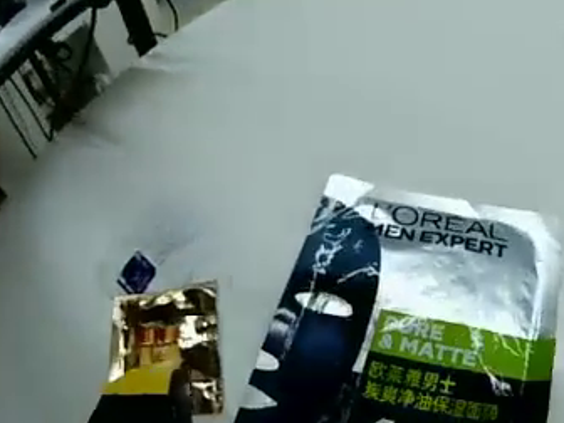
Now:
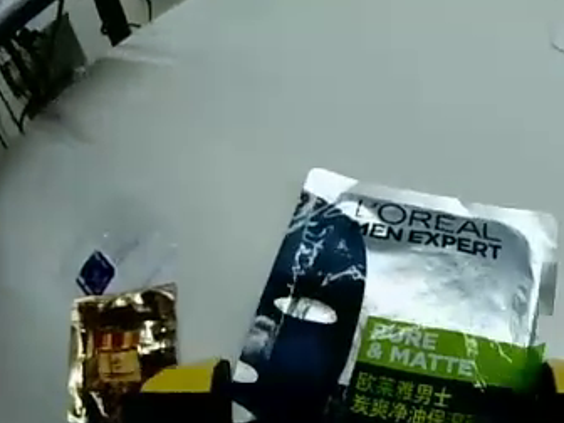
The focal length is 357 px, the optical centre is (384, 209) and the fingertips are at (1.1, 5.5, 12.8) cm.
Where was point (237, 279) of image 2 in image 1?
[263, 276]
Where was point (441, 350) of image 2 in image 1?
[447, 341]
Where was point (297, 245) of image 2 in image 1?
[318, 246]
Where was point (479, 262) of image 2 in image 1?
[485, 260]
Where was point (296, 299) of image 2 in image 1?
[315, 294]
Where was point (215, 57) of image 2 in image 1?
[243, 68]
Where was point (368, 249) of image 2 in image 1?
[382, 248]
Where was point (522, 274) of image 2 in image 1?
[527, 271]
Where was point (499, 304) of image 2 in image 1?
[504, 299]
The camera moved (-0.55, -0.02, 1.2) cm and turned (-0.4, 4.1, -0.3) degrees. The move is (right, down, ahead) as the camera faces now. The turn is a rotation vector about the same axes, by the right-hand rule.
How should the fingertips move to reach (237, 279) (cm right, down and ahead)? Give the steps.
Same point in image 1: (263, 276)
Lens distortion: too large to triangulate
Depth ≈ 13.9 cm
Right of the camera ≈ -6.2 cm
Down from the camera ≈ 2.9 cm
From the fingertips = (right, down, depth) - fingertips = (-6.2, 2.9, 13.9) - (1.1, 5.5, 12.8) = (-7.3, -2.6, 1.1) cm
Between the fingers? no
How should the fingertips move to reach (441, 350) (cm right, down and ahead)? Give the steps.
Same point in image 1: (447, 341)
Lens distortion: small
With the camera's turn undone = (447, 341) rotated by (0.4, -4.1, 0.3) degrees = (420, 337)
Parallax in x = 420 - 441 = -21 px
Pixels from centre = 420 - 384 = 36 px
Depth = (focal length * move right - pixels from centre * move ahead) / parallax = (357 * (-0.55) - 36 * 1.2) / (-21) = (-196.35 - 43.2) / (-21) = -239.55 / (-21) = 11.4 cm
Right of the camera ≈ 1.9 cm
Down from the camera ≈ 4.8 cm
From the fingertips = (right, down, depth) - fingertips = (1.9, 4.8, 11.4) - (1.1, 5.5, 12.8) = (0.8, -0.7, -1.4) cm
Between the fingers? yes
